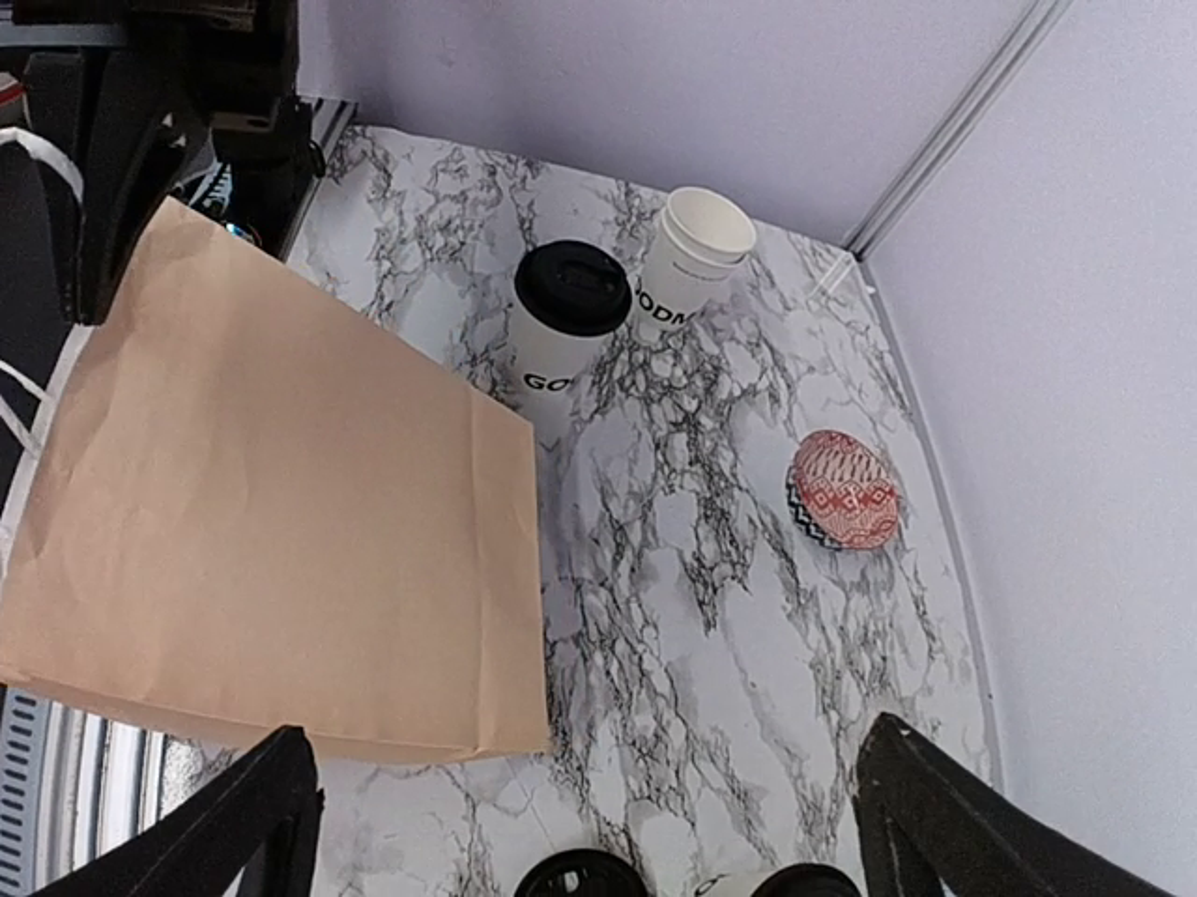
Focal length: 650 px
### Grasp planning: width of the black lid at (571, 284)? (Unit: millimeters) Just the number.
83

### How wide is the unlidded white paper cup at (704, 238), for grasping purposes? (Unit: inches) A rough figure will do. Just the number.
3

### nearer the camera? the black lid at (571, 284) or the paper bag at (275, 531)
paper bag

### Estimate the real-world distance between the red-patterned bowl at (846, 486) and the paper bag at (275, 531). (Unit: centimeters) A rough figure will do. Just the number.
51

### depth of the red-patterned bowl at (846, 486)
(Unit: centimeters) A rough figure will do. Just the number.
58

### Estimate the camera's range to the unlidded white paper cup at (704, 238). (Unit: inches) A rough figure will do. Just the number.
22

